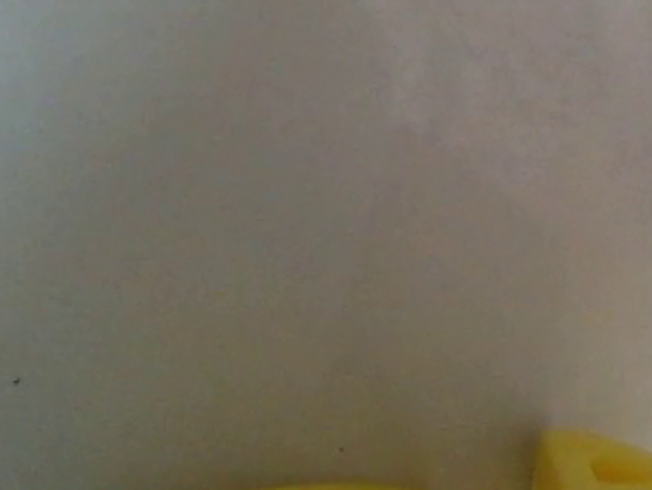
Q: What distance is the spot at column 563, row 480 from the camera at in inches? Format: JSON
A: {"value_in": 3.1}
Q: Estimate the camera's range to the spot at column 313, row 469. Report lengths in inches. Format: JSON
A: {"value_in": 3.3}
Q: What's the depth of the spot at column 480, row 130 in this frame in inches? Format: JSON
A: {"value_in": 3.0}
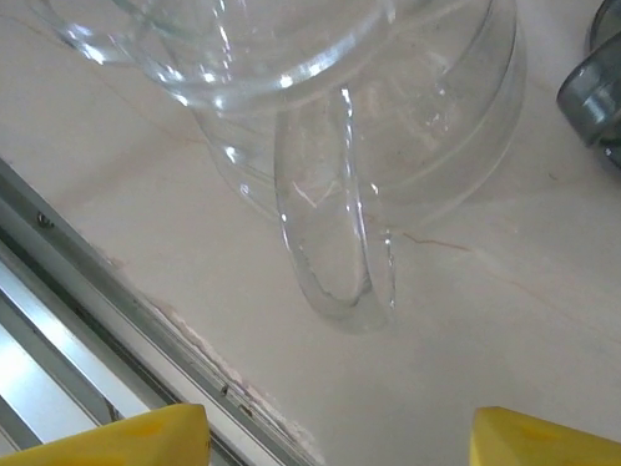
Q: What distance is the spot at column 510, row 4 from the camera at in inches? Format: JSON
A: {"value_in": 6.8}
Q: Estimate the camera's range to the spot at column 536, row 193. Report lengths in inches. Format: JSON
A: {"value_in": 6.1}
Q: What's the depth of the spot at column 392, row 158 in this frame in inches? Format: JSON
A: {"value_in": 6.8}
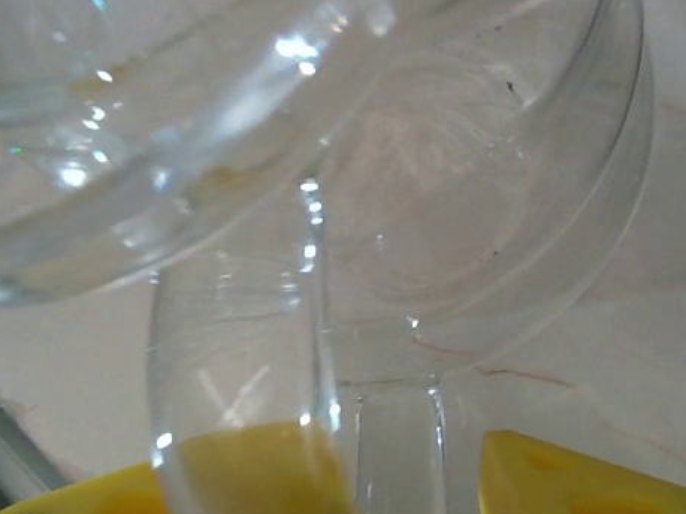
Q: What distance is the spot at column 647, row 5 from the camera at in inches? Format: JSON
A: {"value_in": 4.9}
Q: Estimate the camera's range to the spot at column 21, row 410. Report lengths in inches. Format: JSON
A: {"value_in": 5.9}
Q: What's the depth of the spot at column 260, row 277 in this frame in inches? Format: JSON
A: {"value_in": 5.3}
